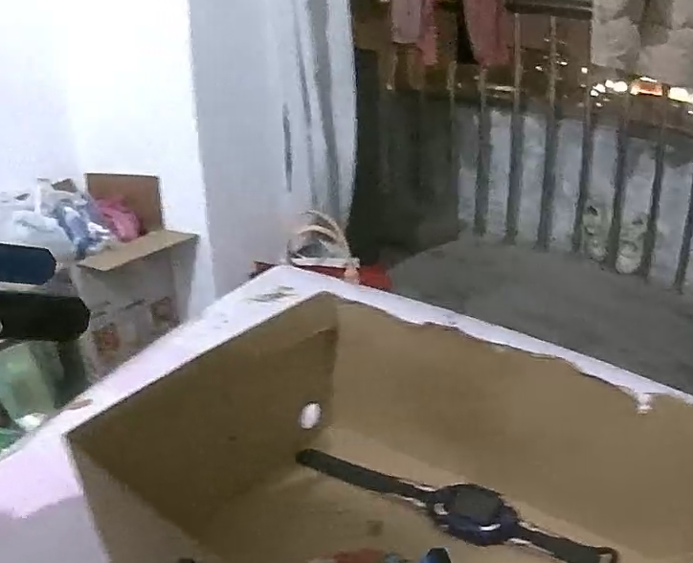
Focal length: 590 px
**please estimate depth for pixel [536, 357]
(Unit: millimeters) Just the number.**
334

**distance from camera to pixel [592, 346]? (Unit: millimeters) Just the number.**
1633

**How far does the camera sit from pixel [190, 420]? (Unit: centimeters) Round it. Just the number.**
33

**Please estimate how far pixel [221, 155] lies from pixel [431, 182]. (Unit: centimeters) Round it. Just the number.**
141

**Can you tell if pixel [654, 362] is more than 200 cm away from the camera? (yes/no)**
No.

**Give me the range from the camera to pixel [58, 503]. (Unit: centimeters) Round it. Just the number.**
37

